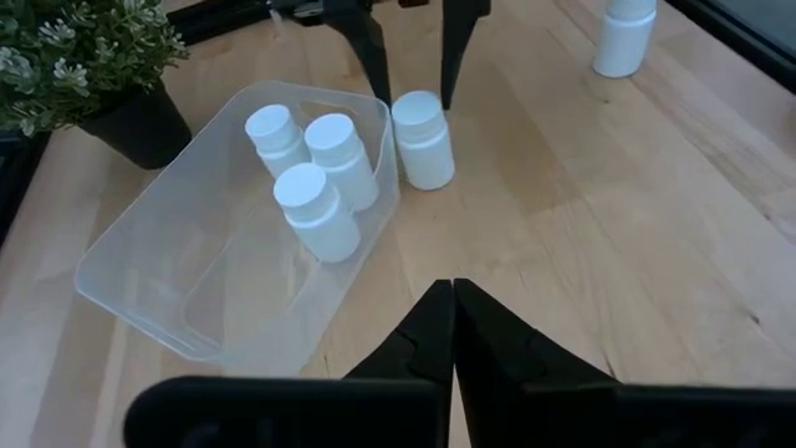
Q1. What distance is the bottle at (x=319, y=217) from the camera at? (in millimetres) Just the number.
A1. 257

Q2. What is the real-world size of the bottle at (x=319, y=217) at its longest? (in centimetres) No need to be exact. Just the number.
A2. 8

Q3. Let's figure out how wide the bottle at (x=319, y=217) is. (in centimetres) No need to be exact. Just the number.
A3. 4

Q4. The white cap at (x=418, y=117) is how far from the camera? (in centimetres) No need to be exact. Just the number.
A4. 28

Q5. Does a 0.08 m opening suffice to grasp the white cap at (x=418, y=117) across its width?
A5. Yes.

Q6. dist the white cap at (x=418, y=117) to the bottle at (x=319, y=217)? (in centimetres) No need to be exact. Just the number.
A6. 10

